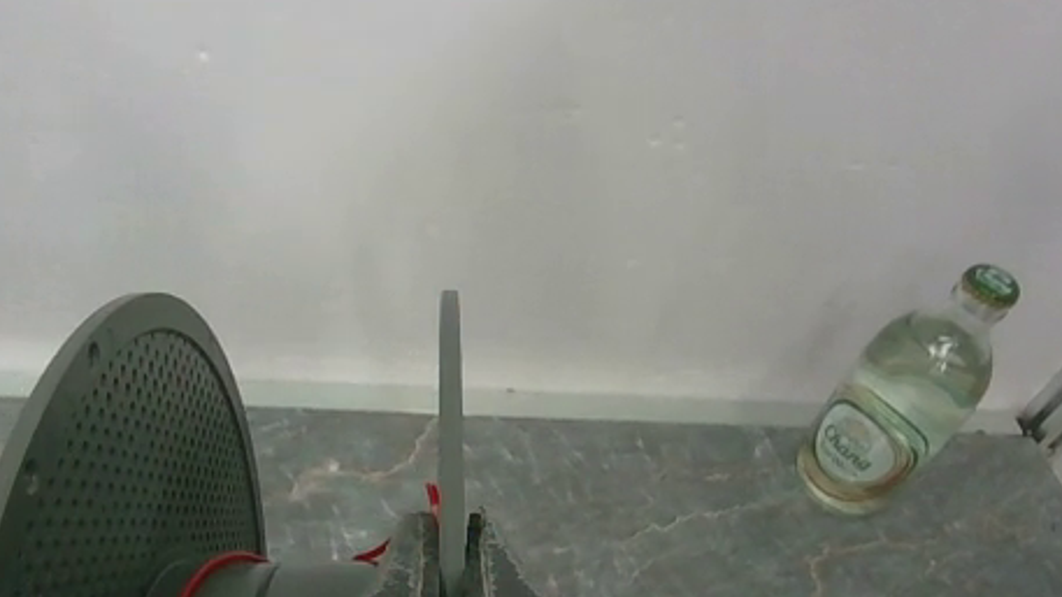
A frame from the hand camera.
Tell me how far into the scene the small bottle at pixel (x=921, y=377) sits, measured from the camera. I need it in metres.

0.479m.

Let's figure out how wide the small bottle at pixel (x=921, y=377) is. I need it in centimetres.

6.5cm.

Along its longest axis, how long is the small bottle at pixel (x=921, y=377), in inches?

6.7in.

